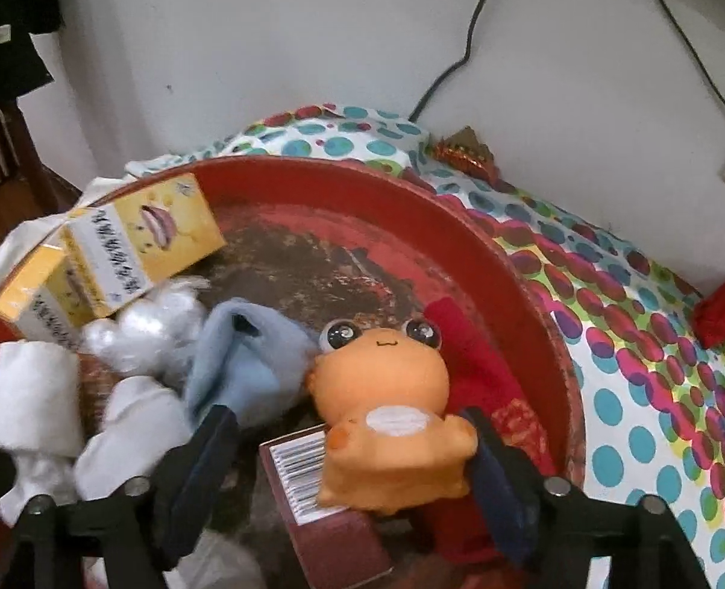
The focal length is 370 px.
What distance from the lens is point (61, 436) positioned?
0.112 meters

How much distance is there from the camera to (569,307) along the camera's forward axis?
227 millimetres

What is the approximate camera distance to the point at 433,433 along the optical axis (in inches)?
3.82

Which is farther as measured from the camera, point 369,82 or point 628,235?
point 369,82

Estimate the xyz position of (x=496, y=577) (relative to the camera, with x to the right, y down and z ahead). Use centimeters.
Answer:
(5.5, 11.0, 10.8)

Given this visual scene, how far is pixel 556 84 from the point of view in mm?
247

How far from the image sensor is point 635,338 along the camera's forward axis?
0.215 meters

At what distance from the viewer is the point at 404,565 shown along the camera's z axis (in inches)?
4.79

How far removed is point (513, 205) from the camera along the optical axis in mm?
298

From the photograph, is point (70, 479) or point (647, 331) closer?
point (70, 479)

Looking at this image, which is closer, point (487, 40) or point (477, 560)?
point (477, 560)

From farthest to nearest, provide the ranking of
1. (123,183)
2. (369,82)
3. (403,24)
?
(123,183), (369,82), (403,24)

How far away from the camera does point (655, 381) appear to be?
0.191 meters

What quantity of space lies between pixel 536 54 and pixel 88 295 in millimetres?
358

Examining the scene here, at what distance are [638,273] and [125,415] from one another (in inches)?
14.62

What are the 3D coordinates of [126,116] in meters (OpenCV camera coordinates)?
(-0.509, -0.403, 0.628)

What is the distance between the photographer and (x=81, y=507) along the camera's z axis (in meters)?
0.058

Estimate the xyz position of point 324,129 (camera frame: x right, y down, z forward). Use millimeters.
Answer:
(-32, -147, 307)

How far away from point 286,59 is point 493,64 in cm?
24.1

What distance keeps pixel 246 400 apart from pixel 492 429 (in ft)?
0.261

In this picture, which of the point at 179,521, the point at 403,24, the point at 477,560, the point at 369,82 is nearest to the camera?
the point at 179,521

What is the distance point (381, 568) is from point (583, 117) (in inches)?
13.40

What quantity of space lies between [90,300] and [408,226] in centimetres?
19.3
